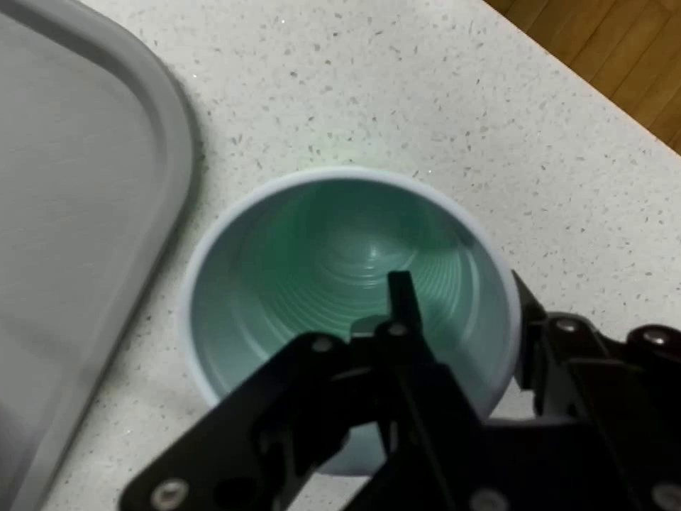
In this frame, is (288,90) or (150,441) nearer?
(288,90)

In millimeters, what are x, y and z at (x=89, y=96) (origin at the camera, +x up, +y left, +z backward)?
(71, 112, -237)

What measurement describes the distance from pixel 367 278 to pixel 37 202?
0.160m

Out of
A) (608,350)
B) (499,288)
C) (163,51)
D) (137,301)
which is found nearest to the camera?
(608,350)

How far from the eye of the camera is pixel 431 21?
23.5 cm

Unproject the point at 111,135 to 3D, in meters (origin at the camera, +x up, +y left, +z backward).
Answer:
(0.055, 0.105, -0.243)

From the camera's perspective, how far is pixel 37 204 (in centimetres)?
25.1

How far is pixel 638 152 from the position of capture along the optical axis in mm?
252

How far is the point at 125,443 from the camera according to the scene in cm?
29.3

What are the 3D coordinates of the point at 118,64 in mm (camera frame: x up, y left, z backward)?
(84, 97, -232)

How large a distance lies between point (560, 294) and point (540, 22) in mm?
776

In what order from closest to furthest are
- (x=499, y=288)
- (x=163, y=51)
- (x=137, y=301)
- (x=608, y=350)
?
(x=608, y=350)
(x=499, y=288)
(x=163, y=51)
(x=137, y=301)

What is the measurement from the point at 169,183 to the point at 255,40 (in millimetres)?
76

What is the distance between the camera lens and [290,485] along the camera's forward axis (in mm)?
104

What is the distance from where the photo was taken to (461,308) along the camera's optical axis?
18.6 cm

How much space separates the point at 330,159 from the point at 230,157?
0.047 m

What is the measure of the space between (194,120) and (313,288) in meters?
0.099

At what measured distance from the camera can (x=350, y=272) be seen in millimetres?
223

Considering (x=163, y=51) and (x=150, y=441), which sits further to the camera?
(x=150, y=441)

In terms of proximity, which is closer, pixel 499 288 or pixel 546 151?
pixel 499 288

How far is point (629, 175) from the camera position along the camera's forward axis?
0.839 feet

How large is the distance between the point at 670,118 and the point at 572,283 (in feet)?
2.788

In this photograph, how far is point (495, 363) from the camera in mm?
155
